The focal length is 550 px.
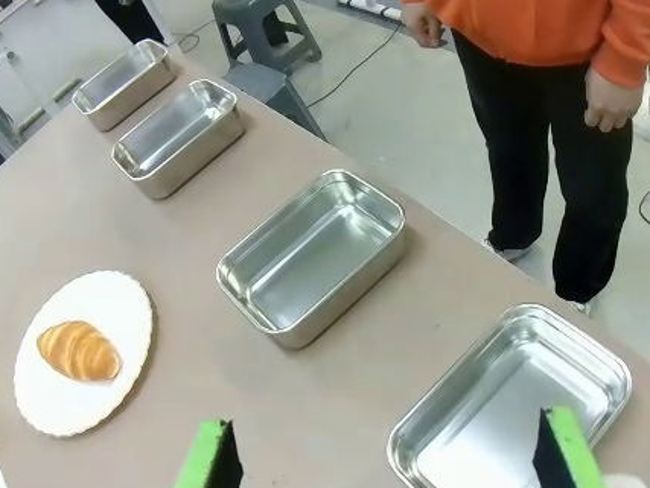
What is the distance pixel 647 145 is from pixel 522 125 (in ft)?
2.629

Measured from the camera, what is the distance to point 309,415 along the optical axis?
1.634 feet

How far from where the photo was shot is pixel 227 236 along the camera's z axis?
2.188 ft

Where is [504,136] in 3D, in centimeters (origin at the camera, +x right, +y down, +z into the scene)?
(38.6, -23.8, 113.3)

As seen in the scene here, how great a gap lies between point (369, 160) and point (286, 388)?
1.507m

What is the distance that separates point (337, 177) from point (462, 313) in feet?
0.651

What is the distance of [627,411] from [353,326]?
0.274m

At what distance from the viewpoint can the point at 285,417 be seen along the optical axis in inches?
19.86

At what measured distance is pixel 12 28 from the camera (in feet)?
11.269

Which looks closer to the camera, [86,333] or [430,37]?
[86,333]

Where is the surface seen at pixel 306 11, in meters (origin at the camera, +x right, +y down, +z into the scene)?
(-0.107, -1.225, 2.716)

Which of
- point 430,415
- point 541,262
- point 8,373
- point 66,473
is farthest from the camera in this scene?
point 541,262

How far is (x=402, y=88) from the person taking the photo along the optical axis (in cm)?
212.1

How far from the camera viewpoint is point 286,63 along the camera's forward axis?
237.7cm

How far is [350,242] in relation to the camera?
60.3cm

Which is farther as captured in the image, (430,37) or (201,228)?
(430,37)

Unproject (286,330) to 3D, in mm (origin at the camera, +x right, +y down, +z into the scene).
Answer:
(-35, 79, 498)

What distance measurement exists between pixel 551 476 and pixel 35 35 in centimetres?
414.2

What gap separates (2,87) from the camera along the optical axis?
3.069 metres

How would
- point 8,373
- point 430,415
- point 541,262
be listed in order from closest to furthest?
point 430,415, point 8,373, point 541,262

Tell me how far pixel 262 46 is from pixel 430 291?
177.1 centimetres

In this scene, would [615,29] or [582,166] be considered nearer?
[615,29]

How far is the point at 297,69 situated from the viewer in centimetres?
241.1
